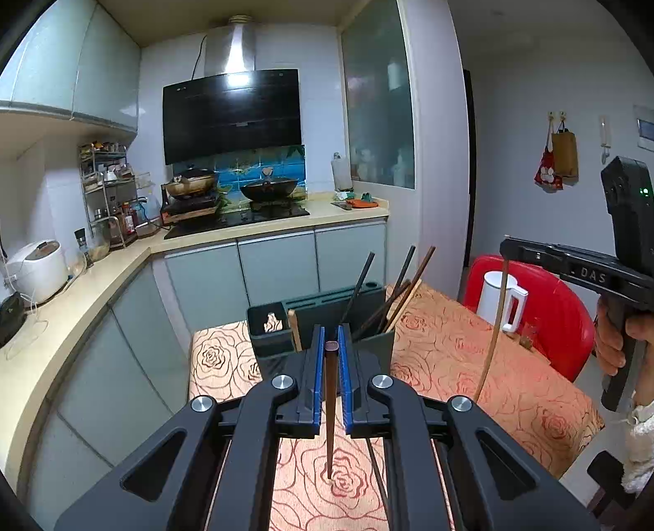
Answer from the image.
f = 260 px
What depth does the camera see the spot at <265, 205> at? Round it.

142cm.

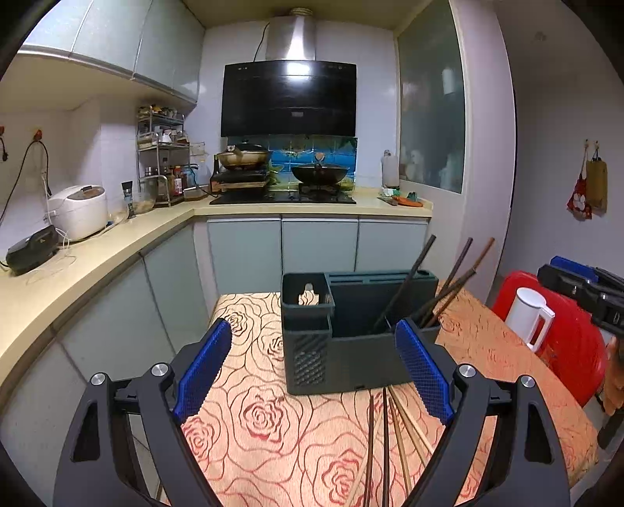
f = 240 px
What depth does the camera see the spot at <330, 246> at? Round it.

117cm.

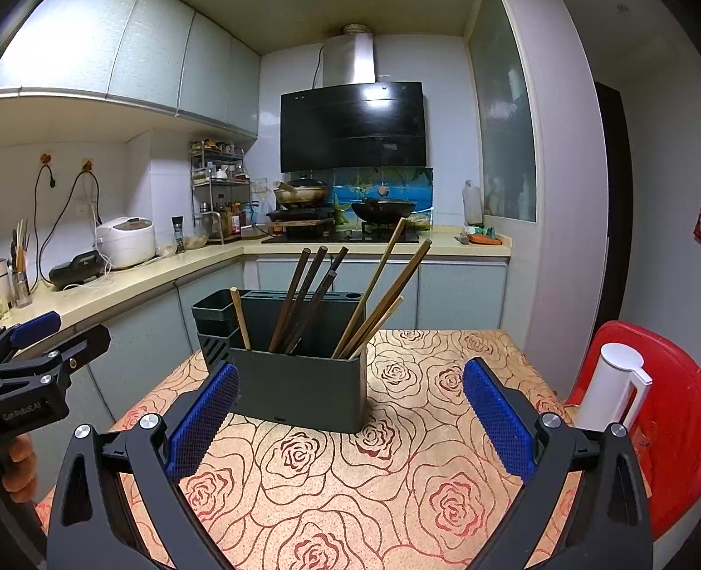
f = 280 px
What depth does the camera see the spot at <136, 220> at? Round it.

91cm.

